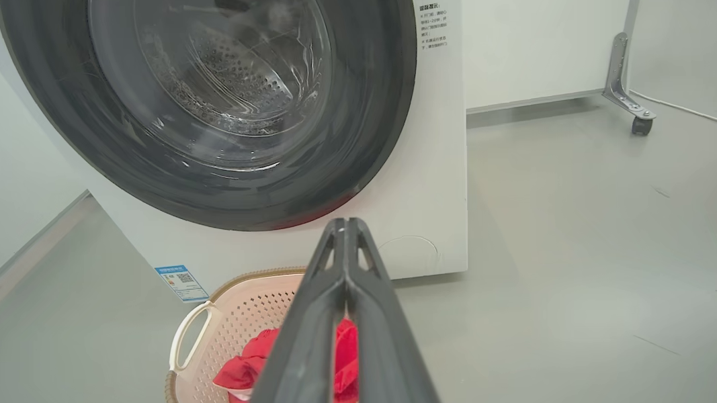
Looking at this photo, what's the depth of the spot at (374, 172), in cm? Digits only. 48.4
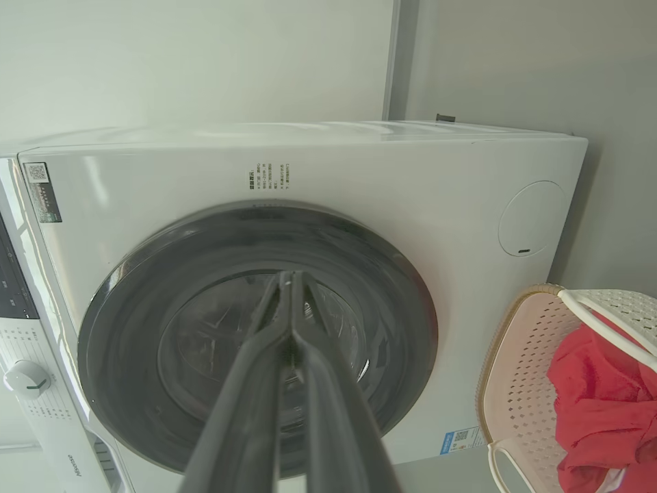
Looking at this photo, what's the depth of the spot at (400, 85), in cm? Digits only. 103.4
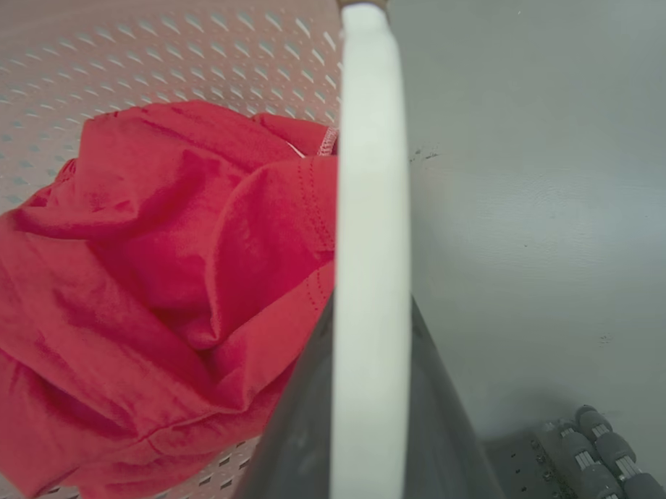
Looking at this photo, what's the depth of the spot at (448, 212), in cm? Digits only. 36.0
